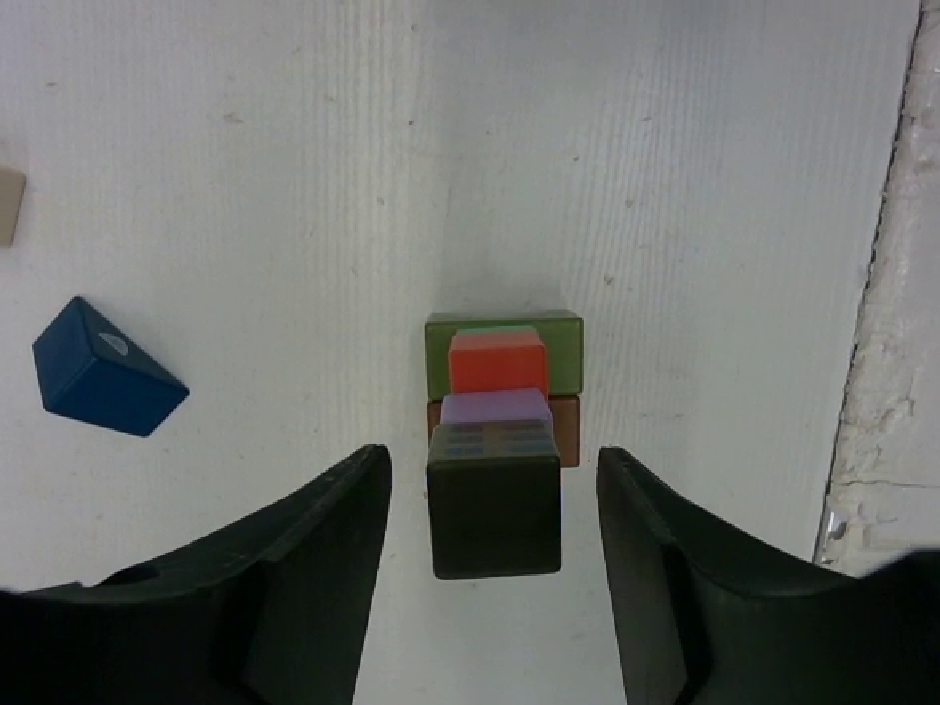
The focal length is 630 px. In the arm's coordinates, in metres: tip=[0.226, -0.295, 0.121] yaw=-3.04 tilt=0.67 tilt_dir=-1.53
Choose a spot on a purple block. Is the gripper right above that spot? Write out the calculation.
Purple block: at (513, 403)
Where the gripper would land: (487, 491)
Gap right in the image ≈ 0.008 m
Gap up in the image ≈ 0.016 m
Image right, in the arm's axes = (cos(yaw), sin(yaw)) = (cos(-3.04), sin(-3.04)) = (-0.995, -0.101)
Image up, in the arm's axes = (-sin(yaw), cos(yaw)) = (0.101, -0.995)
Move = gap right × image right + gap up × image up = 0.008 × (-0.995, -0.101) + 0.016 × (0.101, -0.995) = (-0.006, -0.017) m
Target = tip + move = (0.226, -0.295) + (-0.006, -0.017) = (0.220, -0.312) m
Distance to move = √((-0.006)² + (-0.017)²) = 0.018 m
Lined up (within 0.02 m)? 0.018 < 0.02, so yes
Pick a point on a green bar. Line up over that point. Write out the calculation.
Green bar: at (560, 326)
Where the gripper would land: (487, 491)
Gap right in the image ≈ 0.028 m
Gap up in the image ≈ 0.032 m
Image right, in the arm's axes = (cos(yaw), sin(yaw)) = (cos(-3.04), sin(-3.04)) = (-0.995, -0.101)
Image up, in the arm's axes = (-sin(yaw), cos(yaw)) = (0.101, -0.995)
Move = gap right × image right + gap up × image up = 0.028 × (-0.995, -0.101) + 0.032 × (0.101, -0.995) = (-0.025, -0.035) m
Target = tip + move = (0.226, -0.295) + (-0.025, -0.035) = (0.201, -0.330) m
Distance to move = √((-0.025)² + (-0.035)²) = 0.043 m
Lined up to begin with (within 0.02 m)? 0.043 ≥ 0.02, so no
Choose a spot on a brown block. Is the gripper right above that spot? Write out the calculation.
Brown block: at (563, 406)
Where the gripper would land: (487, 491)
Gap right in the image ≈ 0.030 m
Gap up in the image ≈ 0.001 m
Image right, in the arm's axes = (cos(yaw), sin(yaw)) = (cos(-3.04), sin(-3.04)) = (-0.995, -0.101)
Image up, in the arm's axes = (-sin(yaw), cos(yaw)) = (0.101, -0.995)
Move = gap right × image right + gap up × image up = 0.030 × (-0.995, -0.101) + 0.001 × (0.101, -0.995) = (-0.030, -0.004) m
Target = tip + move = (0.226, -0.295) + (-0.030, -0.004) = (0.196, -0.299) m
Distance to move = √((-0.030)² + (-0.004)²) = 0.030 m
Lined up (within 0.02 m)? 0.030 ≥ 0.02, so no
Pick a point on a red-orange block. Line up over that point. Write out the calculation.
Red-orange block: at (499, 360)
Where the gripper would land: (487, 491)
Gap right in the image ≈ 0.005 m
Gap up in the image ≈ 0.026 m
Image right, in the arm's axes = (cos(yaw), sin(yaw)) = (cos(-3.04), sin(-3.04)) = (-0.995, -0.101)
Image up, in the arm's axes = (-sin(yaw), cos(yaw)) = (0.101, -0.995)
Move = gap right × image right + gap up × image up = 0.005 × (-0.995, -0.101) + 0.026 × (0.101, -0.995) = (-0.002, -0.026) m
Target = tip + move = (0.226, -0.295) + (-0.002, -0.026) = (0.224, -0.321) m
Distance to move = √((-0.002)² + (-0.026)²) = 0.026 m
Lined up to begin with (within 0.02 m)? 0.026 ≥ 0.02, so no
